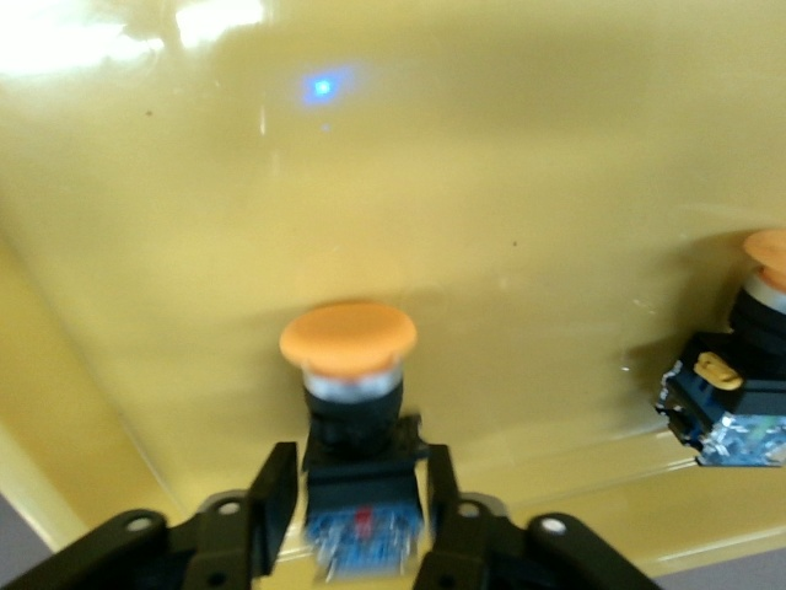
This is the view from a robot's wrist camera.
(1) Where along the depth axis is the orange-yellow-capped button at x=342, y=341, counting from the camera (mm)?
Solution: Depth: 139 millimeters.
(2) Estimate the physical length of the orange-yellow-capped button at x=342, y=341 from the picture. Answer in mm.
Solution: It comes to about 41 millimeters.
